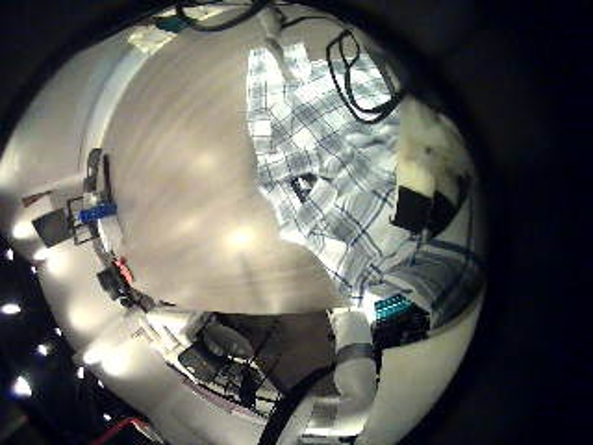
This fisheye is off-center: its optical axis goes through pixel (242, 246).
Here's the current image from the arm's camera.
Please tell me the depth of the surface at column 175, row 138 as seen from the camera. Answer in mm. Use a full sentence.
Relative to the camera, the surface at column 175, row 138 sits at a depth of 274 millimeters.

Could you estimate how far the surface at column 206, row 336 is from the camera, in mm? Use a full sentence.
In camera coordinates, the surface at column 206, row 336 has a depth of 1215 millimeters.

Compare the surface at column 178, row 258 with the surface at column 291, row 214: which one is closer to the camera? Use a full sentence.
Looking at the surface at column 178, row 258 and the surface at column 291, row 214, the camera sits closer to the surface at column 291, row 214.

Straight-line distance, the surface at column 206, row 336 to the surface at column 273, row 355, in mm? Use a full sentence.
The distance of the surface at column 206, row 336 from the surface at column 273, row 355 is about 1028 millimeters.

How far is the surface at column 291, row 214 located from the surface at column 178, row 258, in mm? Use a full sentence.
The surface at column 291, row 214 and the surface at column 178, row 258 are 365 millimeters apart.

Check whether the distance from the camera to the surface at column 219, row 212 exceeds 160 millimeters.
yes

I'd like to know the distance between the surface at column 293, row 358 and the surface at column 175, row 138. Answer in mm. Use a full sentence.
From the surface at column 293, row 358 to the surface at column 175, row 138 it is 2252 millimeters.

